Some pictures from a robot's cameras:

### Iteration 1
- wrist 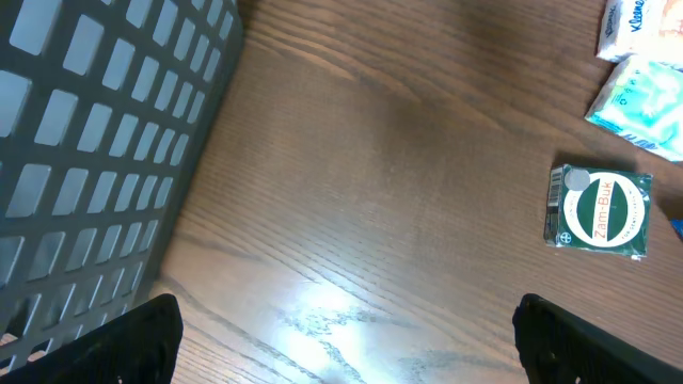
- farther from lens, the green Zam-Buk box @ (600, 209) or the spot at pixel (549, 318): the green Zam-Buk box @ (600, 209)
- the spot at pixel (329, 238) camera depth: 306 millimeters
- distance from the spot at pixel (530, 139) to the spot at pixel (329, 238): 190 millimeters
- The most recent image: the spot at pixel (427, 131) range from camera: 300 millimeters

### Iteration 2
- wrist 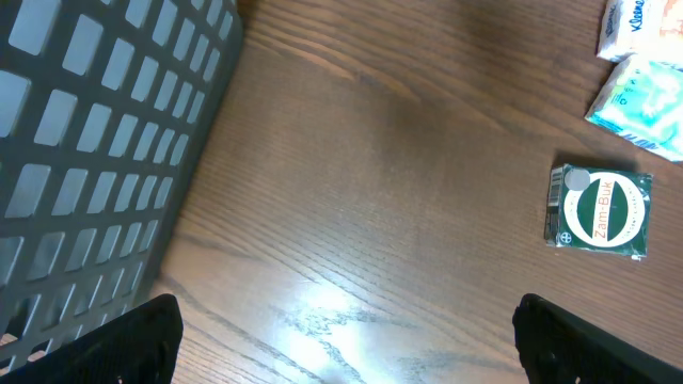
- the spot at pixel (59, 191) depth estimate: 170 millimeters
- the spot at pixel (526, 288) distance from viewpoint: 283 millimeters
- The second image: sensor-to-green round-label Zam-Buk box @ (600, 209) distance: 256 millimeters
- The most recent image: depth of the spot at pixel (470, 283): 289 millimeters
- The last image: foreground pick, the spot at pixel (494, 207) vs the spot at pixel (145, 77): the spot at pixel (145, 77)
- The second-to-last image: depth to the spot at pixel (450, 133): 297 millimeters
